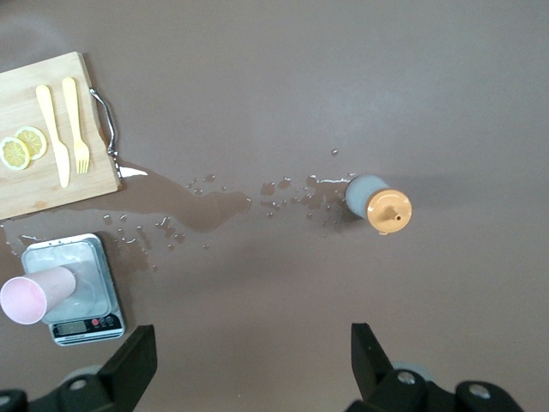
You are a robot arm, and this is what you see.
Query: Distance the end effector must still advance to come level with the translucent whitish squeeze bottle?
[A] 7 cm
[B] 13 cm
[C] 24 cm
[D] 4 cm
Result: C
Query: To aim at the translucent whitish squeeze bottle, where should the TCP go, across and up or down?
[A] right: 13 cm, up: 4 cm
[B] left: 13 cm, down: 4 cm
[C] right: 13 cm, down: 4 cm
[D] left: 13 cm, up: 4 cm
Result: A
